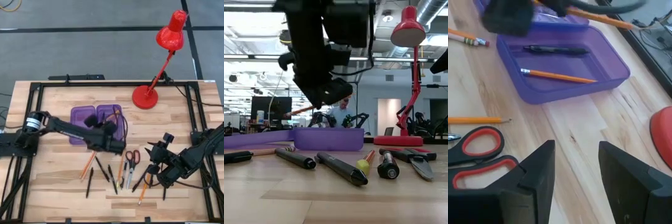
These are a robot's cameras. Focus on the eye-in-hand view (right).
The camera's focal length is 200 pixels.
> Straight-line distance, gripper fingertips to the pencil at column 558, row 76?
9.3 in
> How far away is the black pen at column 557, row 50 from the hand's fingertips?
11.6 in
